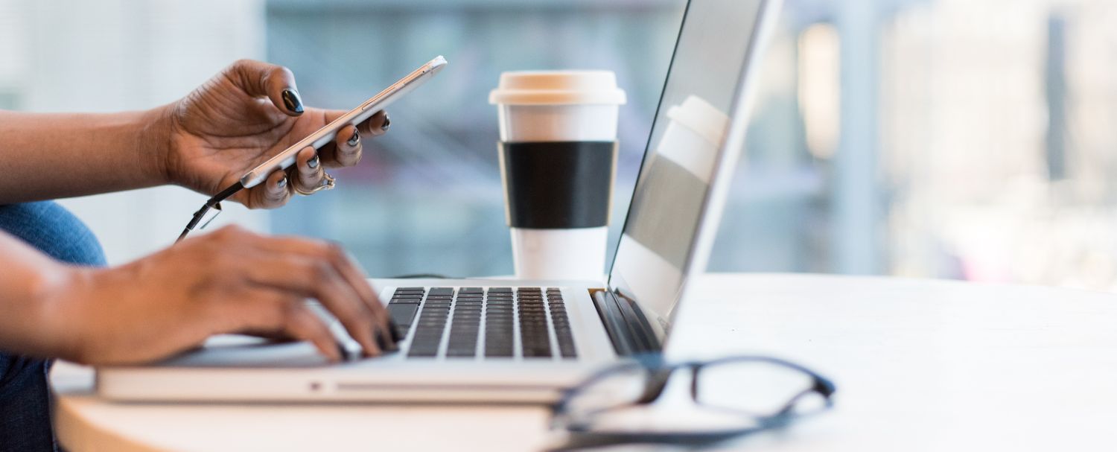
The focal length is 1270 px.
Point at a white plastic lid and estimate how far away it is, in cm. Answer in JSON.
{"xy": [558, 88], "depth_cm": 89.3}
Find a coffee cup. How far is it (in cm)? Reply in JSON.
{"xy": [558, 169], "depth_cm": 89.3}
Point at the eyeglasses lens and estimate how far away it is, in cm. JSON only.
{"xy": [756, 389], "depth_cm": 58.1}
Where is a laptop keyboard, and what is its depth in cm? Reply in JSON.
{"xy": [484, 322], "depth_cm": 62.3}
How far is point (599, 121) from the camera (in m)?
0.896
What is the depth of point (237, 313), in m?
0.548
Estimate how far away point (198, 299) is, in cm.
54.7
